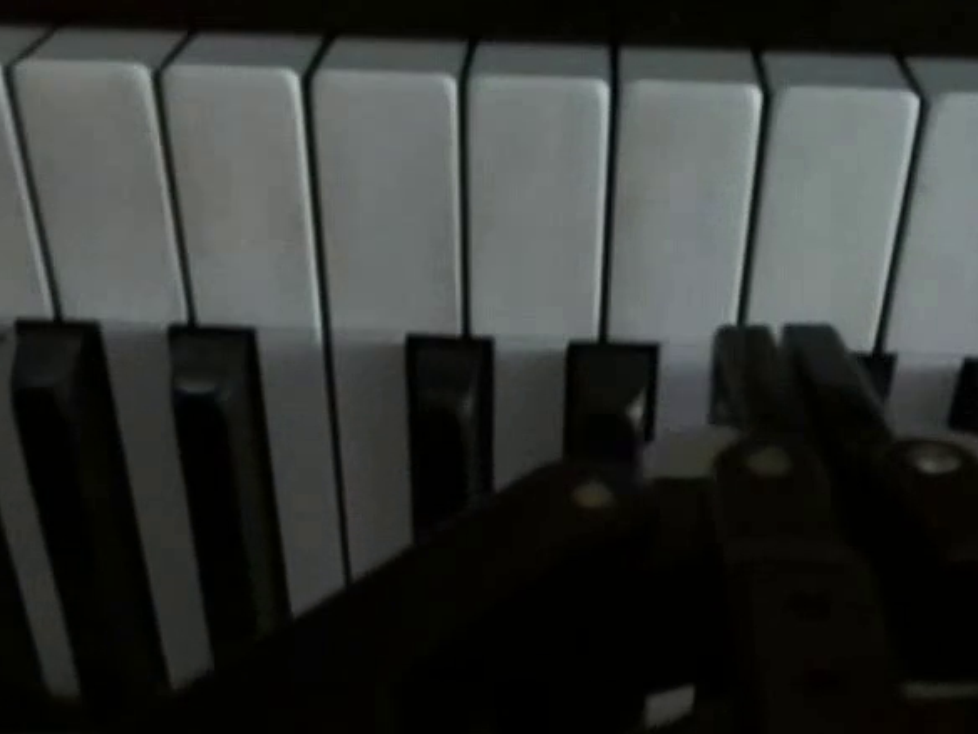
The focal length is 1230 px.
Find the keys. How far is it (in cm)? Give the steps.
Pixel: (536, 200)
Opposite edges: (469, 264), (602, 264)
Apparent size = 602 - 469 = 133 px
Actual size ≈ 2.2 cm
Distance = focal length × actual size / apparent size = 1230 × 2.2 / 133 = 20.3 cm
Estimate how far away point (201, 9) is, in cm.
20.2
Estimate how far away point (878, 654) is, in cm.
9.1
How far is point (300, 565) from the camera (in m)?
0.233
